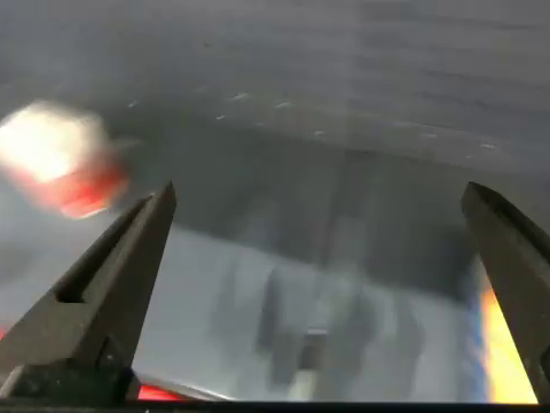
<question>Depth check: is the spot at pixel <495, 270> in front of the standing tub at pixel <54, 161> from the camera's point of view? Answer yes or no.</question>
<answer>yes</answer>
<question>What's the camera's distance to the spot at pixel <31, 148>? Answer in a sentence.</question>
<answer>The camera sees the spot at pixel <31, 148> at a depth of 35.1 cm.</answer>
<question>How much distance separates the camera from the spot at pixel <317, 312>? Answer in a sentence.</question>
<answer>In this image, the depth of the spot at pixel <317, 312> is roughly 32.9 cm.</answer>
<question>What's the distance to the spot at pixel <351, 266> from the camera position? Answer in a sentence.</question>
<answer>From the lens, the spot at pixel <351, 266> is about 35.1 cm away.</answer>
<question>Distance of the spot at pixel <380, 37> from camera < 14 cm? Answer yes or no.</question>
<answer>no</answer>
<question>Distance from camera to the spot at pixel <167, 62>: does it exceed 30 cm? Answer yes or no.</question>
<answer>yes</answer>
